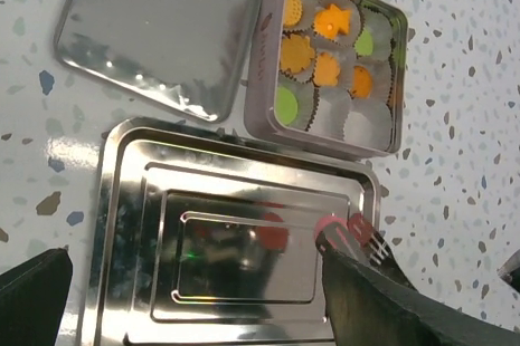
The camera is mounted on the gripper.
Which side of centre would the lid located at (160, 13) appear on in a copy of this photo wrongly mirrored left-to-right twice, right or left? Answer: Left
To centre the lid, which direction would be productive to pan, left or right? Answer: Left
